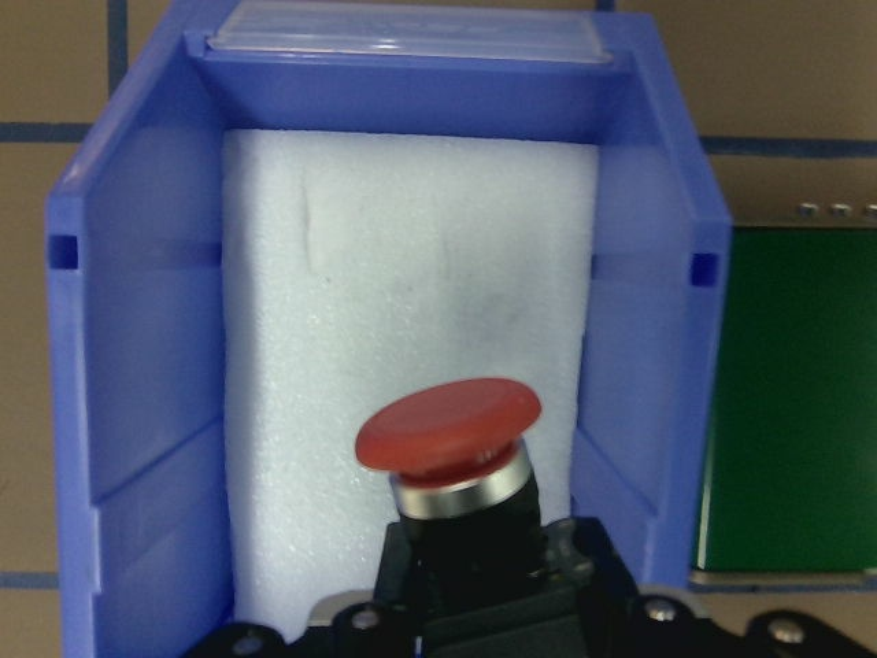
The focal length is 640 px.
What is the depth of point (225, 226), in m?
0.298
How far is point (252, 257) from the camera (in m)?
0.296
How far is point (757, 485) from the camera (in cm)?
27.1
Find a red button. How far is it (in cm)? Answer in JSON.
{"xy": [452, 431], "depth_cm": 13.7}
